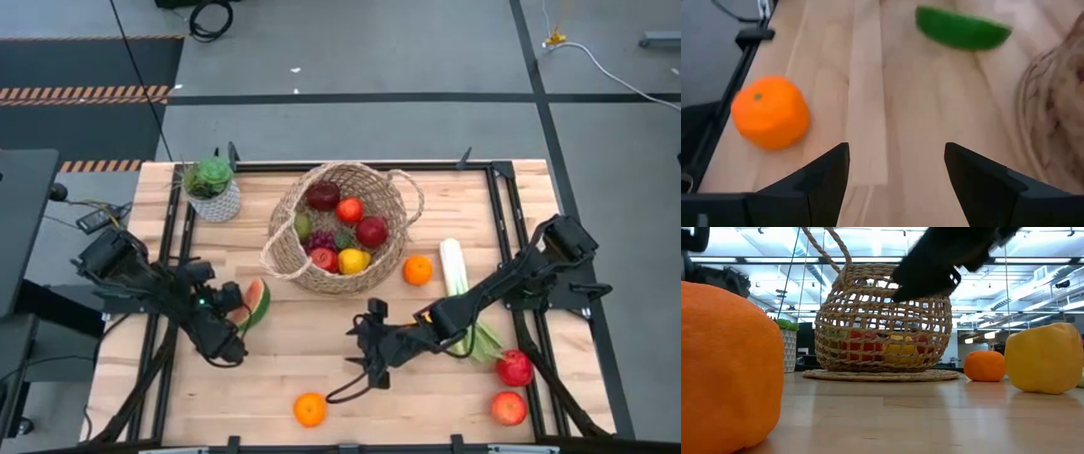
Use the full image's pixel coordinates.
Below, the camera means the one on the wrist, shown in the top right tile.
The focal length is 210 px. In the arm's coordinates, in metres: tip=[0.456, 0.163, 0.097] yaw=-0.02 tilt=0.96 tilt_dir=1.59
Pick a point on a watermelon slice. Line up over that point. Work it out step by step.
Watermelon slice: pixel (962, 28)
Going straight down, the gripper lands at: (899, 197)
Gap right in the image: about 0.093 m
Gap up in the image: about 0.205 m
Image right, in the arm's axes = (cos(yaw), sin(yaw)) = (cos(-0.02), sin(-0.02)) = (1.000, -0.020)
Image up, in the arm's axes = (-sin(yaw), cos(yaw)) = (0.020, 1.000)
Move = gap right * image right + gap up * image up = 0.093 * (1.000, -0.020) + 0.205 * (0.020, 1.000) = (0.097, 0.203) m
New position = tip + move = (0.456, 0.163) + (0.097, 0.203) = (0.553, 0.366) m
Distance to move = sqrt(0.097^2 + 0.203^2) = 0.225 m
Already lined up (within 0.02 m)? 0.225 >= 0.02, so no
